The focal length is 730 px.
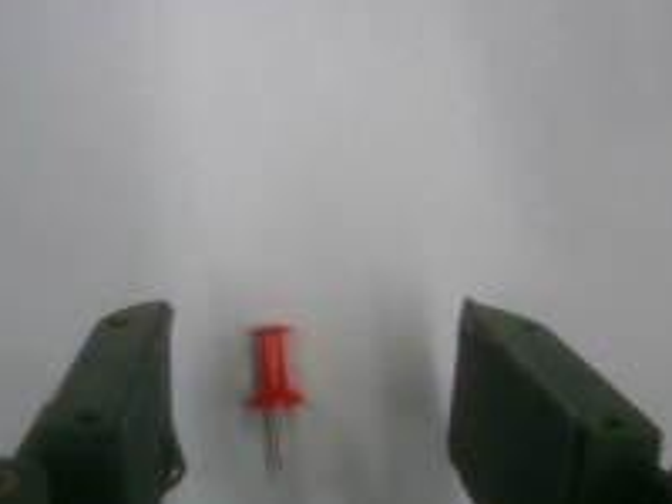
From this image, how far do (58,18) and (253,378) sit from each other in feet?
0.228

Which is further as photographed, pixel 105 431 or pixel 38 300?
pixel 38 300

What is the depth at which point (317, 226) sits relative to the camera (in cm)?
12.3

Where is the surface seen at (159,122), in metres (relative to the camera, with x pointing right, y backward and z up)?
(-0.030, -0.122, 0.022)

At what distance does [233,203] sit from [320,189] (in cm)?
1.5

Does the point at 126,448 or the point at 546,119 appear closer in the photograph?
the point at 126,448

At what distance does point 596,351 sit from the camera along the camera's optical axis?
0.124m

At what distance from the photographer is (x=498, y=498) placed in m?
0.084

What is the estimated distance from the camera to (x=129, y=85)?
12.3 cm

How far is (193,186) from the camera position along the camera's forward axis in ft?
0.399

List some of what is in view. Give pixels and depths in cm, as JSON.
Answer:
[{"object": "red push pin", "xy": [270, 374], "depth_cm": 11.6}]

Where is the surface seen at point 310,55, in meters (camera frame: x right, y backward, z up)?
(-0.005, -0.126, 0.033)

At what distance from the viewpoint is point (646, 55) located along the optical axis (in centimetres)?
13.1

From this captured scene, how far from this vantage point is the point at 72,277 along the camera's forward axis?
4.65 inches

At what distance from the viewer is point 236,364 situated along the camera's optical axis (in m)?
0.119

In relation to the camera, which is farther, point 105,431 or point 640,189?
point 640,189

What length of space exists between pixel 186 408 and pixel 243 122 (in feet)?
0.159

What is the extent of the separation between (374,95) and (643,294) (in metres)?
0.055
